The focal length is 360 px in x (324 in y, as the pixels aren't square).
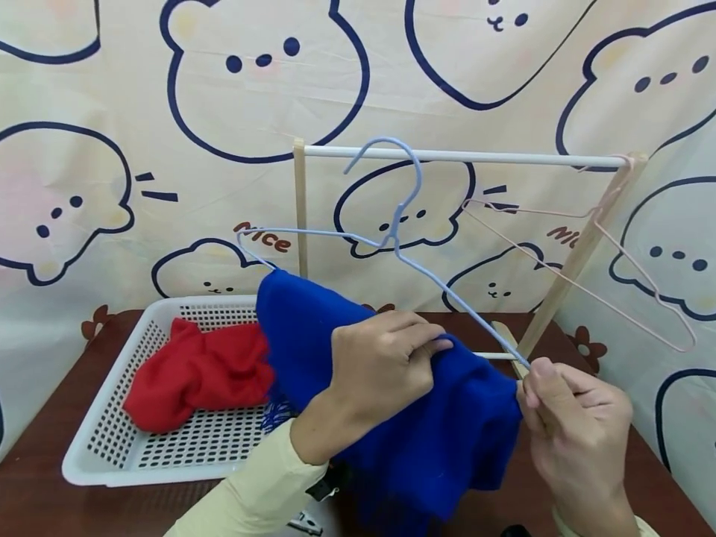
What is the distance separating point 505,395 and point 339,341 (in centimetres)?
15.1

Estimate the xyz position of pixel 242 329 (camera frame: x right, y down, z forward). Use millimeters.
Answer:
(-215, 127, 659)

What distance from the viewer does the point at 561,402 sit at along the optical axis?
0.25 metres

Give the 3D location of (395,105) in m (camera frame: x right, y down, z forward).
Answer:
(0.054, -0.260, 0.516)

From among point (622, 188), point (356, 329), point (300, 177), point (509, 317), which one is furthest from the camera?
point (509, 317)

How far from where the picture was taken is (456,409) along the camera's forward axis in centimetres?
32.4

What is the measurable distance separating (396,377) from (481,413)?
9.5 centimetres

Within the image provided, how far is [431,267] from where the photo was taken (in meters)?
0.76

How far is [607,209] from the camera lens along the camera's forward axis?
1.638 feet

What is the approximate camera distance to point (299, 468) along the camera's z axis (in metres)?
0.27

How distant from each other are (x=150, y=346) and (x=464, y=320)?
0.66 metres

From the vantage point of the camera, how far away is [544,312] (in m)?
0.63

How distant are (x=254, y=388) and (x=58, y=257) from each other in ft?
1.27

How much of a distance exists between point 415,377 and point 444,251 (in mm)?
489

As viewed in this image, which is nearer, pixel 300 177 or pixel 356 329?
pixel 356 329

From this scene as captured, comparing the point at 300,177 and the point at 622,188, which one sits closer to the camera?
the point at 300,177

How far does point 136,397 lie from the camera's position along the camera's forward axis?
0.51m

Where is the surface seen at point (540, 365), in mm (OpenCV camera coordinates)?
(133, 78, 262)

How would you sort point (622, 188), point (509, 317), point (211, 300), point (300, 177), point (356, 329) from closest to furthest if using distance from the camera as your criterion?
point (356, 329) < point (300, 177) < point (622, 188) < point (211, 300) < point (509, 317)

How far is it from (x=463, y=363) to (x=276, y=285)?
215 mm

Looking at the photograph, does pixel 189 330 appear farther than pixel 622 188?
Yes

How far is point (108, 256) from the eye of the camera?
0.67 metres

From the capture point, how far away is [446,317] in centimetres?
84.0
